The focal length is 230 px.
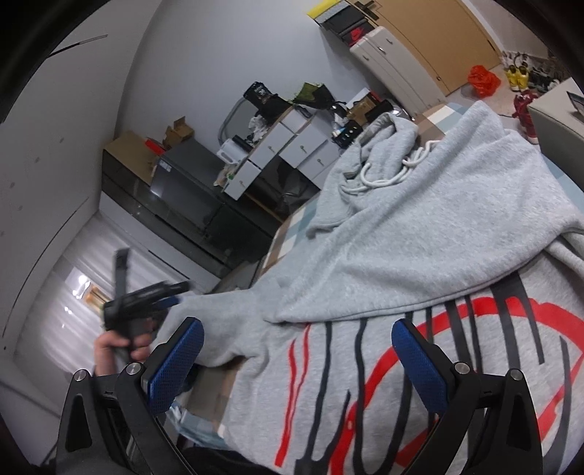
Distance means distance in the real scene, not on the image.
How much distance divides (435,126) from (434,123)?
0.017 meters

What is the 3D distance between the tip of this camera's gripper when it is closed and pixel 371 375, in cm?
12.7

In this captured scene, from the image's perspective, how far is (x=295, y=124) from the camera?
1.357 m

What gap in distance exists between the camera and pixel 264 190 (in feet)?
7.299

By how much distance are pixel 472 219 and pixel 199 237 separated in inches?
105.67

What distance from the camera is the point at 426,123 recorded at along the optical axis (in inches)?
15.37

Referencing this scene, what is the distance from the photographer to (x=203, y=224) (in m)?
2.233

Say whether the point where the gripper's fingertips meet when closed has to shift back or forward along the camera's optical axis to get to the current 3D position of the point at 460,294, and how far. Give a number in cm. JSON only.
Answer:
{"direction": "forward", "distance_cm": 3.3}

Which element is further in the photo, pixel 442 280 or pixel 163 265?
pixel 163 265

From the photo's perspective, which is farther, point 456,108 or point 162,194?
point 162,194

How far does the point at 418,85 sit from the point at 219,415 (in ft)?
5.482

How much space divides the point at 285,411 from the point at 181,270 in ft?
10.747

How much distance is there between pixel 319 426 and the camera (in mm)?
196

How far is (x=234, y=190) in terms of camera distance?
1792 millimetres

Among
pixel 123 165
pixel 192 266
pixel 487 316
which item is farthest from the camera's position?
pixel 192 266

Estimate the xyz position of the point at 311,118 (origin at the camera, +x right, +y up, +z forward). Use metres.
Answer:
(0.081, 0.934, 1.366)

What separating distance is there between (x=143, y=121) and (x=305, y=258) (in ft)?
9.203

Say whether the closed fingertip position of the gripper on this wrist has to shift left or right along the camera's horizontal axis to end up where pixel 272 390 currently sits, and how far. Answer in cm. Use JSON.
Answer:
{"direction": "left", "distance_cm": 4.1}

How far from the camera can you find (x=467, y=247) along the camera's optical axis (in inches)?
6.78

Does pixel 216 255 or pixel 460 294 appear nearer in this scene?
pixel 460 294

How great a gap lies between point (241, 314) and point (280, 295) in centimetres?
12.6

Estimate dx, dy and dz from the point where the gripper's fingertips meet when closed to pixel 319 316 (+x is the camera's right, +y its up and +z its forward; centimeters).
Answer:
(2.4, -4.6, 15.6)

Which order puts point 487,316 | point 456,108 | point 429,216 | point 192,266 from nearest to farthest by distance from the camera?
point 487,316, point 429,216, point 456,108, point 192,266

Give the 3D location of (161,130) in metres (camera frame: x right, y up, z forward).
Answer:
(-1.568, 1.392, 1.929)

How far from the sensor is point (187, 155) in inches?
72.16

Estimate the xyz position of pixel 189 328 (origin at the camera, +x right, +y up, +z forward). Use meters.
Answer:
(-0.051, -0.035, 0.092)

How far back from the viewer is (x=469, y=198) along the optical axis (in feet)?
0.634
